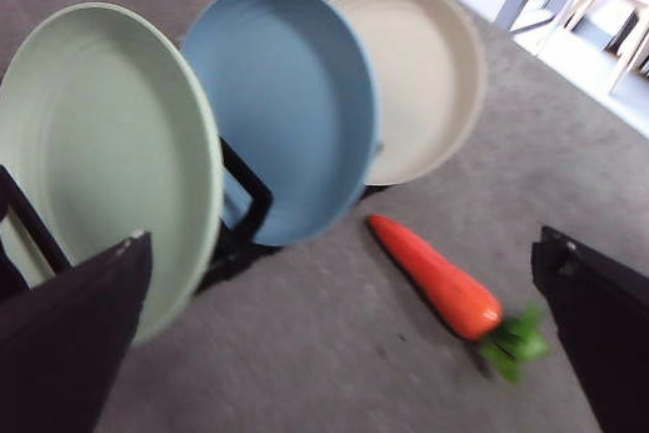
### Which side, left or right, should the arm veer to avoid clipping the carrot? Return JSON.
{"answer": "left"}

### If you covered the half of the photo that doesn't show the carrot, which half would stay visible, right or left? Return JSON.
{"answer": "right"}

